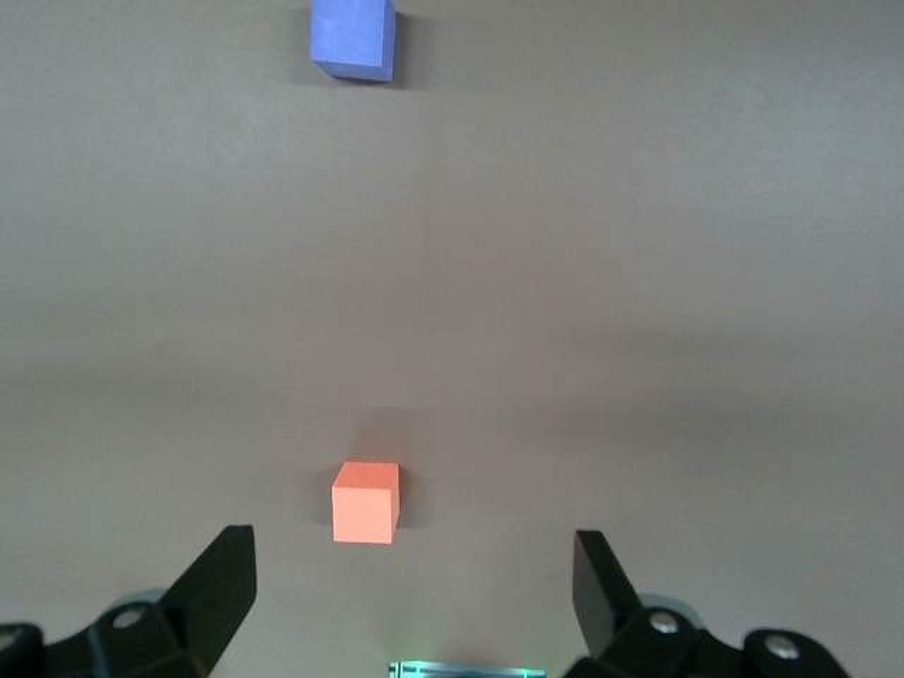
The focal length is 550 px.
[INFO] Hand cam up/down from the gripper's centerline for the blue block at (353, 31): Up.
[INFO] TCP lateral offset to the blue block at (353, 31): Left by 6.8 centimetres.
[INFO] hand lateral shift for the orange block at (365, 488): Left by 7.8 centimetres.
